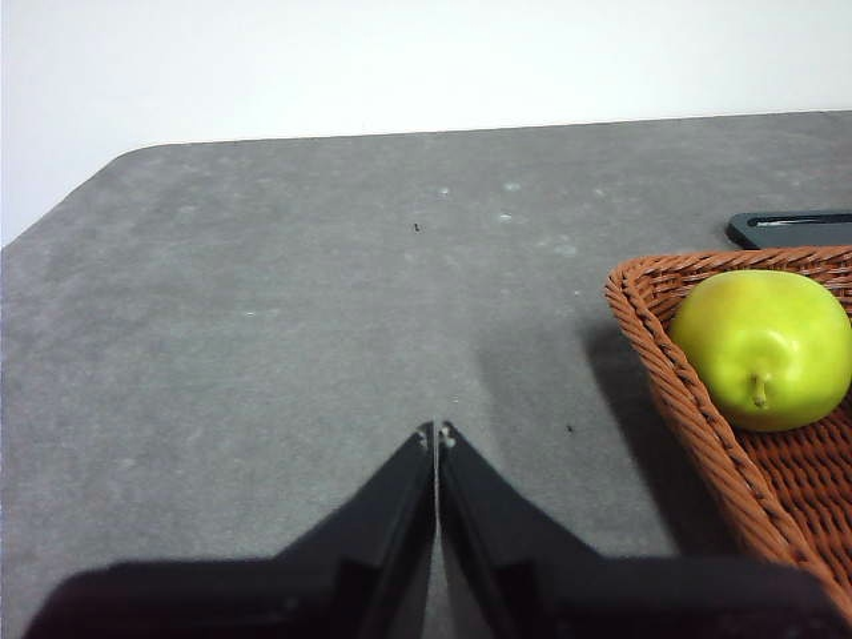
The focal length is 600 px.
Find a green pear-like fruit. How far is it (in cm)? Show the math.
Position in the image: (764, 336)
Endpoints: (724, 273), (819, 418)
Apparent span = sqrt((819 - 724)**2 + (418 - 273)**2) = 173 px
True span ~ 7.0 cm
Distance from the camera = focal length * true span / apparent span = 600 * 7.0 / 173 = 24.3 cm
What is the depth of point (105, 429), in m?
0.312
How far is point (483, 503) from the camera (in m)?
0.093
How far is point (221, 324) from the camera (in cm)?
39.2
